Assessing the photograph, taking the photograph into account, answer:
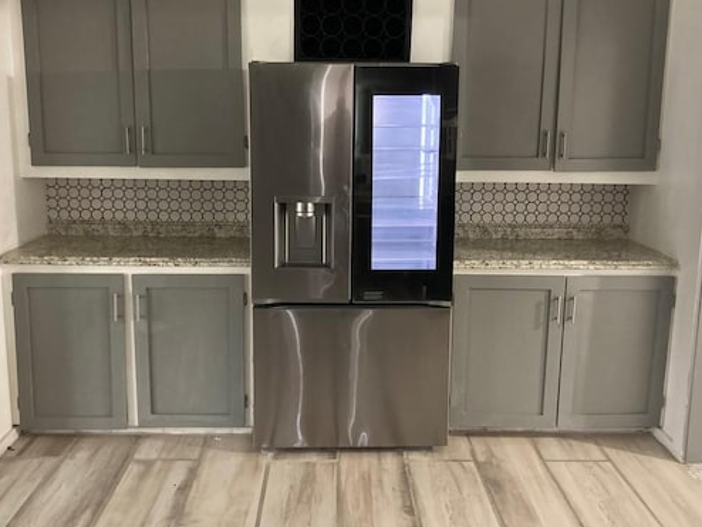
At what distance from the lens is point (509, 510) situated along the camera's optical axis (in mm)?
2677

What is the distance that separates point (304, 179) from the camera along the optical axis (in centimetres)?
276

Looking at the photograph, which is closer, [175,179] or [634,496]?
[634,496]

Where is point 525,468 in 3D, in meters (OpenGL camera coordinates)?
(0.76, -0.89, -3.00)

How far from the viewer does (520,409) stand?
3232mm

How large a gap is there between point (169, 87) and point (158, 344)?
1.17m

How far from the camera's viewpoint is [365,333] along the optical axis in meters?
2.94

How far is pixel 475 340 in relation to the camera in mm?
3152

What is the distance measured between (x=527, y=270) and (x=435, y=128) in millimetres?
809

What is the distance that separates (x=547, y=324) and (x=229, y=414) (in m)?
1.53

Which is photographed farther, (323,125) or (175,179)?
(175,179)

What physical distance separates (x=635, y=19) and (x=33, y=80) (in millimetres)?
2763

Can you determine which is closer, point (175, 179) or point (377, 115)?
point (377, 115)

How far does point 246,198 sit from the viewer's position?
3542 millimetres

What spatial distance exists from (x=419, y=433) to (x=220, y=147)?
1.59 metres

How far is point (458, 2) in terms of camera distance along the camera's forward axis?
3048 millimetres

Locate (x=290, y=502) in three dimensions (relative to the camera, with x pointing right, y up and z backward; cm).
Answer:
(-24, -94, -272)

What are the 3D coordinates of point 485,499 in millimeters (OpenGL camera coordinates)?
(536, -940, -2750)

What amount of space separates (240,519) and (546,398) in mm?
1506

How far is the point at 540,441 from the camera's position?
10.6ft

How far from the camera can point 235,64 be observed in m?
3.07
